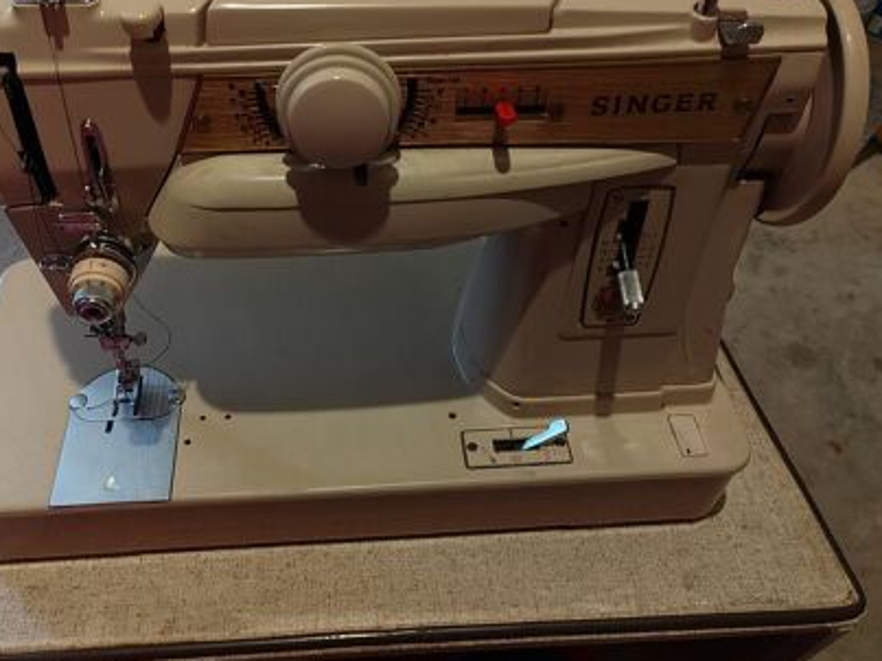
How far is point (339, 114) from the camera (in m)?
0.26
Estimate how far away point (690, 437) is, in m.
0.38
